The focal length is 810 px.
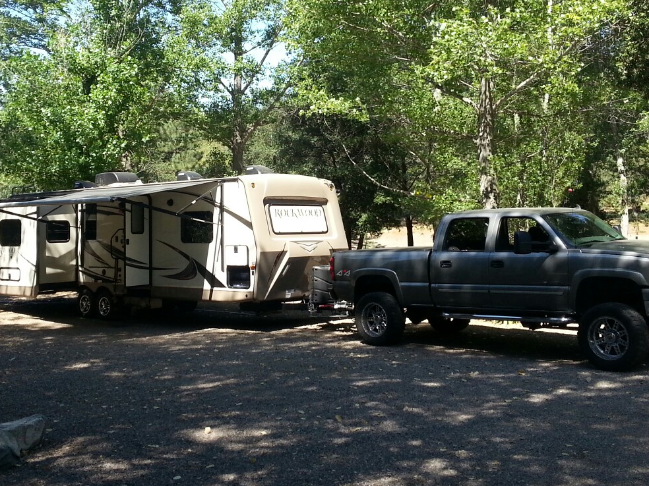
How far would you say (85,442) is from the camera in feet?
22.1

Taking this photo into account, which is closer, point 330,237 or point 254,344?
point 254,344

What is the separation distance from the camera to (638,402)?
790 centimetres

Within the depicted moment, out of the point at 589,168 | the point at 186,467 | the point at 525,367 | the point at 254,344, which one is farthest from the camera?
the point at 589,168

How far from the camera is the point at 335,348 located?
38.7 ft

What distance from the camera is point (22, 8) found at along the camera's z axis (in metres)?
29.2

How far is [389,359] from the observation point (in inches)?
420

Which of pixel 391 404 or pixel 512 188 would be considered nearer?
pixel 391 404

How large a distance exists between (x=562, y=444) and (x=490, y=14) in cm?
1057

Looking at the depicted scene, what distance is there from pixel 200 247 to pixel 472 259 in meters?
5.70

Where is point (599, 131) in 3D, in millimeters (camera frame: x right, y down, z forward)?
(10166, -4155, 30066)

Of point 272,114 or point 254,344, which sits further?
point 272,114

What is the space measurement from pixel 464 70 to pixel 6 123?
1213 cm

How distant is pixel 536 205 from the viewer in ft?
64.8

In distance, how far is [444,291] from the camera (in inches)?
434

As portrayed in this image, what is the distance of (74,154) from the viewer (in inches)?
763

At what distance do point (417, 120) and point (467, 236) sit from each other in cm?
827

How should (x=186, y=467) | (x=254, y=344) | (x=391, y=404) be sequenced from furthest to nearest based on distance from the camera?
(x=254, y=344), (x=391, y=404), (x=186, y=467)

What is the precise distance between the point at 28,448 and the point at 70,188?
47.1 feet

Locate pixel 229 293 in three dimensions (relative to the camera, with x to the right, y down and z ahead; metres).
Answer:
(-1.67, 0.87, 14.11)

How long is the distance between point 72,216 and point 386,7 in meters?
7.76

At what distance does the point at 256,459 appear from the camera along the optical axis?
20.5 feet

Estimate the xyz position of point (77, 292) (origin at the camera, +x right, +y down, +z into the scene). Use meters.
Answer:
(-5.29, 1.05, 17.19)
